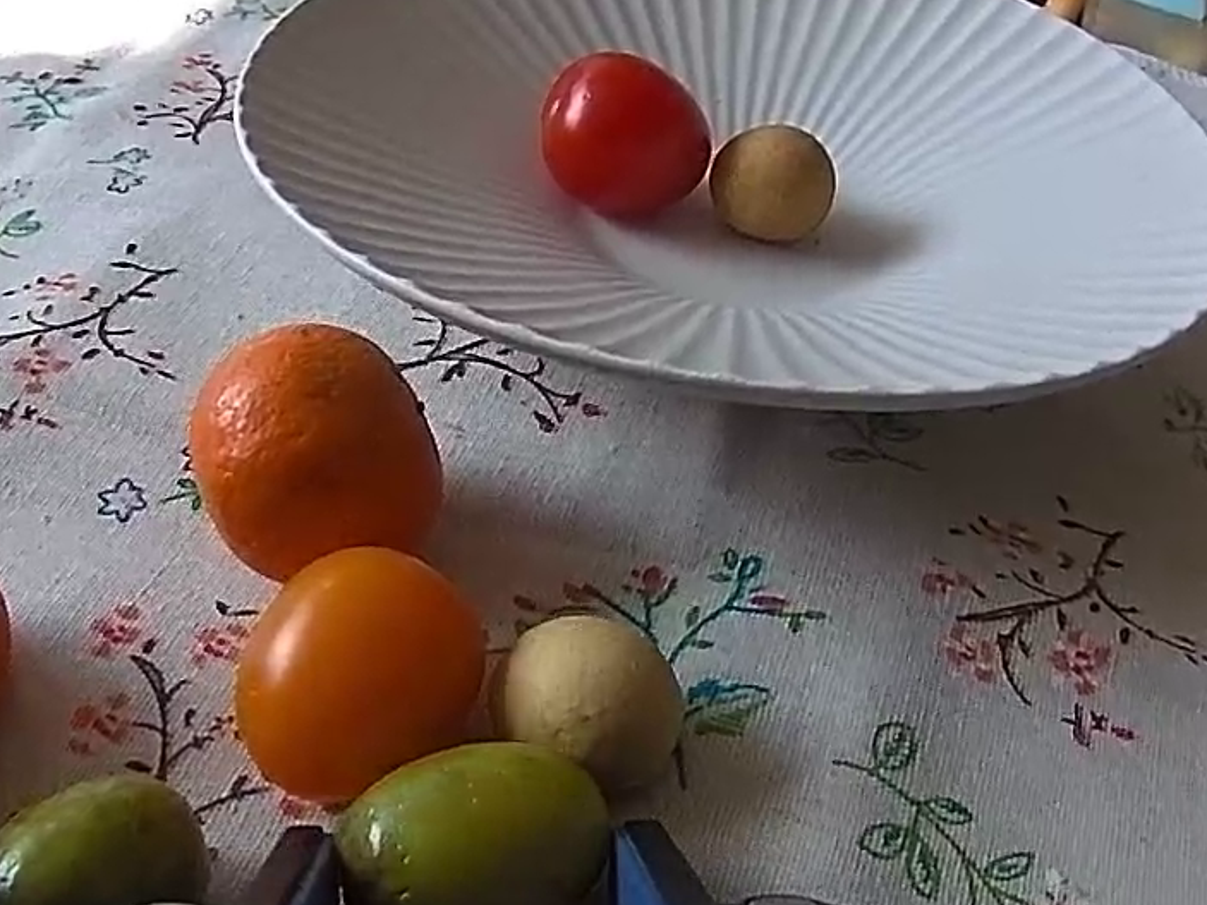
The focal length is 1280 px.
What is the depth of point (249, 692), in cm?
17.3
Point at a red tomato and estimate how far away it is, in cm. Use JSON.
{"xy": [624, 134], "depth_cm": 25.5}
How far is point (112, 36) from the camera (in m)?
0.360
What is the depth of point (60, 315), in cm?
25.4
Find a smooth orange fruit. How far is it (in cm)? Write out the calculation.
Location: (363, 670)
Endpoints: (237, 732), (471, 605)
Apparent span = √((471 − 237)² + (732 − 605)²) = 266 px
Physical span ≈ 3.6 cm
Distance = focal length × physical span / apparent span = 1280 × 3.6 / 266 = 17.3 cm
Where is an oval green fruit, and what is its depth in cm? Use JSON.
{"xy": [474, 847], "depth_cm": 13.7}
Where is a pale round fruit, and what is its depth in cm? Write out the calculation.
Location: (589, 701)
Endpoints: (511, 650), (678, 740)
Apparent span = √((678 − 511)² + (740 − 650)²) = 190 px
Physical span ≈ 2.6 cm
Distance = focal length × physical span / apparent span = 1280 × 2.6 / 190 = 17.5 cm
